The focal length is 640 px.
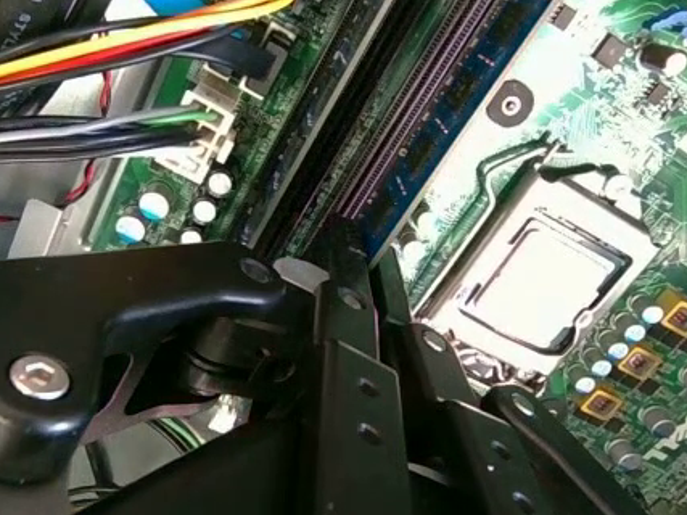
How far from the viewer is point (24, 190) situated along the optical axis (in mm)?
182

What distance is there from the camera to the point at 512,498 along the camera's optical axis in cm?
8.7

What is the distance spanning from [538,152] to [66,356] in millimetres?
135

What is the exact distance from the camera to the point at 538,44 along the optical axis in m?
0.16

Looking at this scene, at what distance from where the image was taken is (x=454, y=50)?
156 millimetres

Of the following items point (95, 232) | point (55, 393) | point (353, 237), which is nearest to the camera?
point (55, 393)

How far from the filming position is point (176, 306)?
0.10m

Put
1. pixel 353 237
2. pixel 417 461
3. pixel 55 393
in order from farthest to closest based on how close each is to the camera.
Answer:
pixel 353 237 > pixel 417 461 > pixel 55 393

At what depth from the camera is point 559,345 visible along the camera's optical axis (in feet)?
0.64

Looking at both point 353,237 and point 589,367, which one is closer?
point 353,237

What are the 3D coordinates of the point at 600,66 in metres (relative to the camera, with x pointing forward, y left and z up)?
(0.165, -0.064, 0.047)

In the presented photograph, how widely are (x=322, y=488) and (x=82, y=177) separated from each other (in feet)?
0.45

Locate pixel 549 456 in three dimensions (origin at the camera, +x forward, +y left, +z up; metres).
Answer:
(0.113, -0.037, -0.035)

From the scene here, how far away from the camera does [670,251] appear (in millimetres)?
190

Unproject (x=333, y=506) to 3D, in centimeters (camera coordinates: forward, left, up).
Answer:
(7.1, 0.1, -2.8)

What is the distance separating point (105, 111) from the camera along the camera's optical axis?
155 millimetres

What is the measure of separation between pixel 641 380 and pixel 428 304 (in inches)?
3.11

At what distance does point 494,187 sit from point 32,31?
11.8 centimetres

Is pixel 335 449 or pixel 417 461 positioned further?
pixel 417 461

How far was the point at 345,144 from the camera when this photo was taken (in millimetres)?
165

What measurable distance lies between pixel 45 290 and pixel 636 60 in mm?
149

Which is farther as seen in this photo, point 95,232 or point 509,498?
point 95,232
